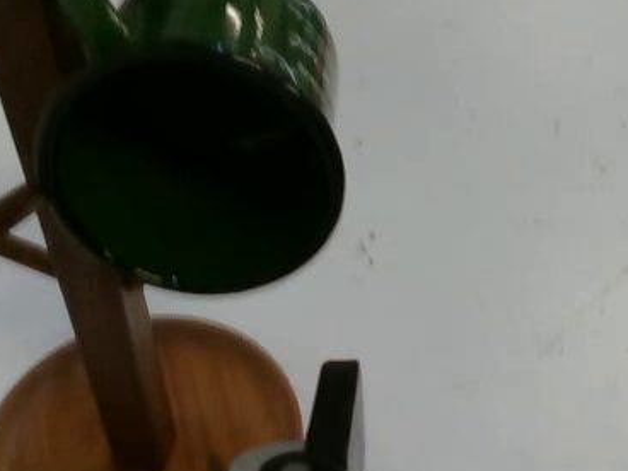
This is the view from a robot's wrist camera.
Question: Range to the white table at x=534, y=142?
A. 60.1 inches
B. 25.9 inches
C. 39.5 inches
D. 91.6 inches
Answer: B

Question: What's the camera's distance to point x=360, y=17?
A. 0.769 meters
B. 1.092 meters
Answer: A

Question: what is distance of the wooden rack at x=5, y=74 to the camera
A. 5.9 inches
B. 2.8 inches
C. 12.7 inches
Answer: C

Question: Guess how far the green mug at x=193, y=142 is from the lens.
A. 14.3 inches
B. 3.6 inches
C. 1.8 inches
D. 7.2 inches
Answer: A

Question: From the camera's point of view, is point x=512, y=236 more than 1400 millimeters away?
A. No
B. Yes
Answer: A

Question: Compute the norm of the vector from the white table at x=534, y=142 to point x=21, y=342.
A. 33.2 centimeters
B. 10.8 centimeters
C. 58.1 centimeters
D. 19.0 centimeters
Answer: A

